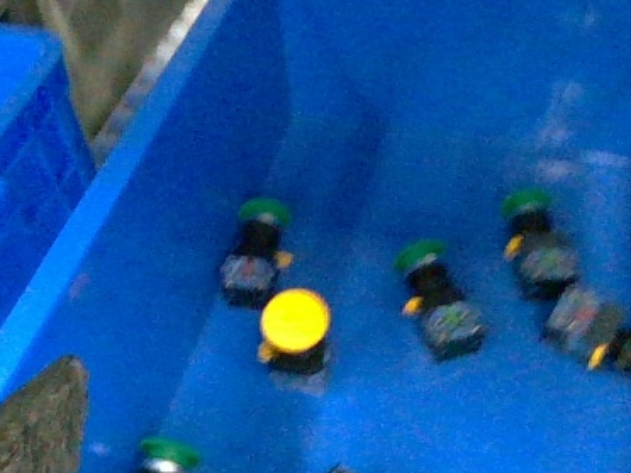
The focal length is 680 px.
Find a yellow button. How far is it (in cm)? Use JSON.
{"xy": [297, 316], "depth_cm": 40.2}
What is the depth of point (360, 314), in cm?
46.5
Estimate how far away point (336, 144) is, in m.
0.584
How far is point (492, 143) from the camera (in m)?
0.575
